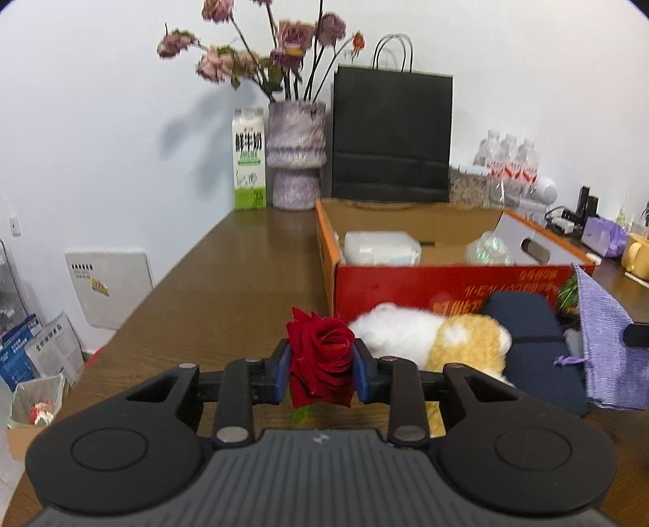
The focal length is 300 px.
farther from lens, the spot at pixel x=441, y=159 or the spot at pixel x=551, y=289 ... spot at pixel x=441, y=159
the spot at pixel x=551, y=109 distance from lens (inches) ... 23.6
the spot at pixel x=255, y=38 camera range (inches) ... 22.9
